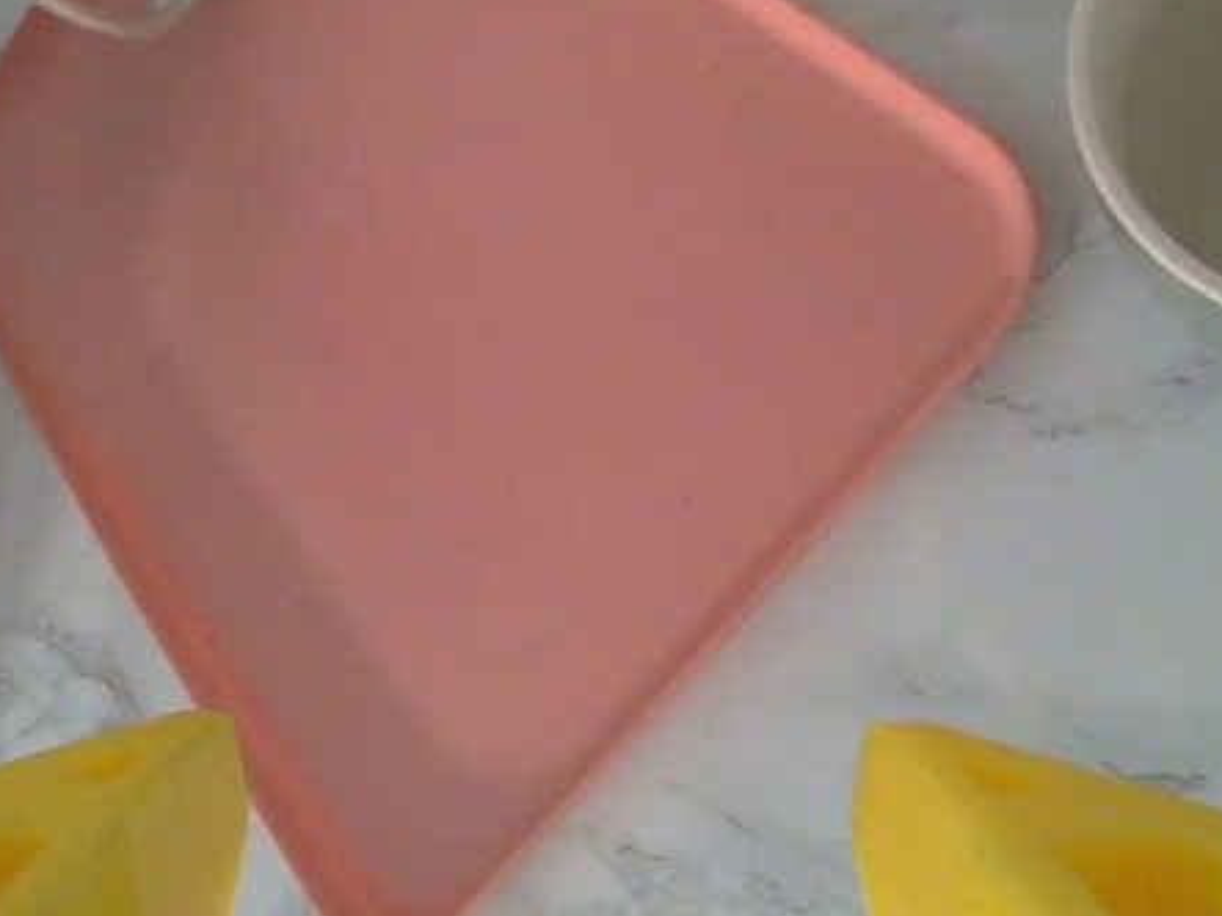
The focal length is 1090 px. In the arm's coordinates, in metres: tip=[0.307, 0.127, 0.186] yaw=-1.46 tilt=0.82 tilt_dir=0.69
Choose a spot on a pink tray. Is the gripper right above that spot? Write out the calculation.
Pink tray: at (492, 371)
Where the gripper would land: (949, 669)
Error right in the picture ≈ -0.119 m
Error up in the picture ≈ 0.079 m
Picture right, in the arm's axes = (cos(yaw), sin(yaw)) = (cos(-1.46), sin(-1.46)) = (0.111, -0.994)
Picture up, in the arm's axes = (-sin(yaw), cos(yaw)) = (0.994, 0.111)
Move = error right · picture right + error up · picture up = -0.119 · (0.111, -0.994) + 0.079 · (0.994, 0.111) = (0.065, 0.127) m
Target = tip + move = (0.307, 0.127) + (0.065, 0.127) = (0.372, 0.254) m
Length of the move = √(0.065² + 0.127²) = 0.143 m
Lined up (within 0.02 m)? 0.143 ≥ 0.02, so no
